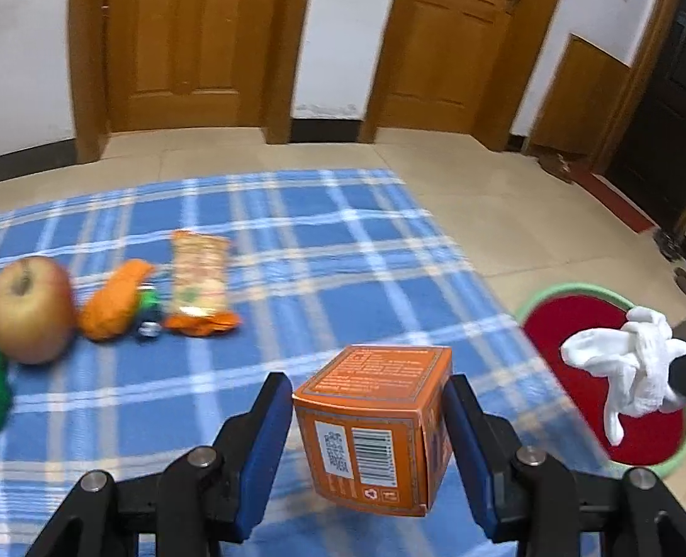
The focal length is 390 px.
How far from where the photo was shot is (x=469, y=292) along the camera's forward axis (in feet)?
1.044

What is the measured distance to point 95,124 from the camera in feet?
4.444

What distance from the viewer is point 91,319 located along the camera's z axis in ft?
0.694

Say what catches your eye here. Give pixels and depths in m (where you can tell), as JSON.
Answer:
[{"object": "orange toy carrot", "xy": [114, 299], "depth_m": 0.213}, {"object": "long snack packet", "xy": [196, 277], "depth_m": 0.253}, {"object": "barcode", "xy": [372, 428], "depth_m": 0.104}, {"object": "red-yellow apple", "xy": [29, 308]}, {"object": "table", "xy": [313, 246], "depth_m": 0.330}, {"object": "crumpled white cloth", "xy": [629, 365], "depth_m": 0.140}]

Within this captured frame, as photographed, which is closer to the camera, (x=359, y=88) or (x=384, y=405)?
(x=384, y=405)

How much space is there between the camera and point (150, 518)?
0.208ft

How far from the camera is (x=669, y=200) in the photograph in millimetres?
1887

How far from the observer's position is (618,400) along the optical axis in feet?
0.452

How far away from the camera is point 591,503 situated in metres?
0.059

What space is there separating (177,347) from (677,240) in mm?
2761

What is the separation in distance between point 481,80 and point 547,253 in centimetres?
124.1

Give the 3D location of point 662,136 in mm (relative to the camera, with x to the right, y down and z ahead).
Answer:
(2180, -1010, 1858)

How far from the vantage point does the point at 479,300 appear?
313 mm

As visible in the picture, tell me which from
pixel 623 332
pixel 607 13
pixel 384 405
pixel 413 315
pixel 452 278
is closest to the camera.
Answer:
pixel 384 405

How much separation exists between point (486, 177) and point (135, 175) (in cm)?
163.8

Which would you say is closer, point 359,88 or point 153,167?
point 153,167

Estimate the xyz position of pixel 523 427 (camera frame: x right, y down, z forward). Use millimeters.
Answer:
(120, 101, 226)

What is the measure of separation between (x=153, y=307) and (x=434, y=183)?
1588 mm
